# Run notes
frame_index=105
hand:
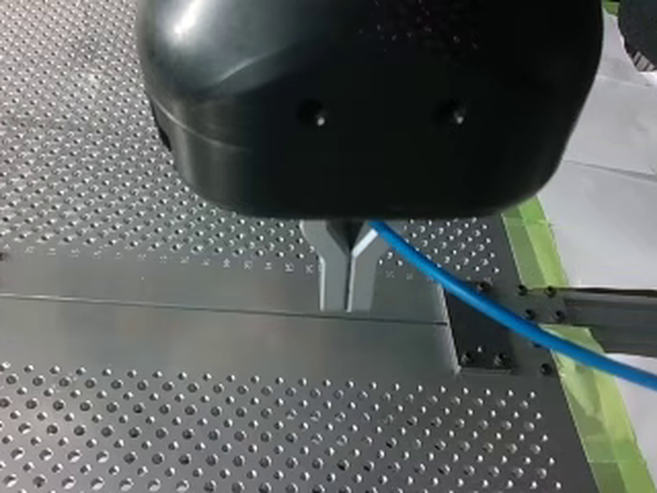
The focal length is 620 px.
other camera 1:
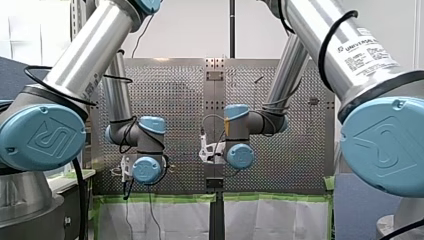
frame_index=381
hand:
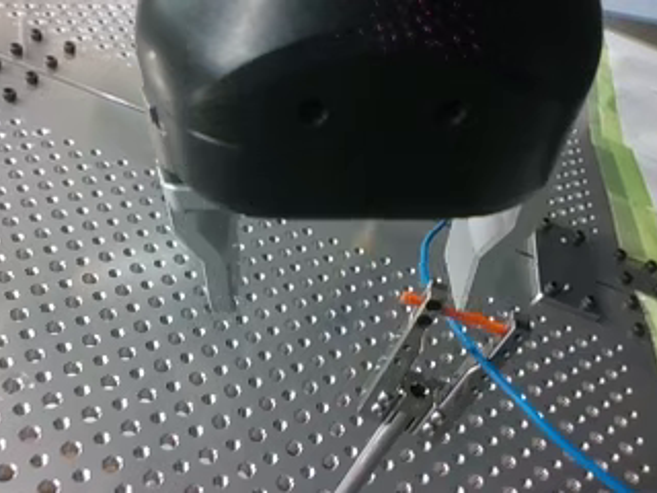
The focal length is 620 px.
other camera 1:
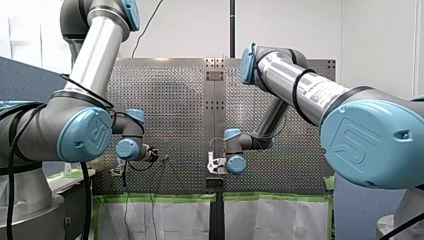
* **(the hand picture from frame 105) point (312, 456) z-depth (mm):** 477
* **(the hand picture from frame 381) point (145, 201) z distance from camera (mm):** 420
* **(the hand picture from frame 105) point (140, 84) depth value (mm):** 751
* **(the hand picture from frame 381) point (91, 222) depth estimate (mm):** 389
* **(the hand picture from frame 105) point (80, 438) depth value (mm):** 456
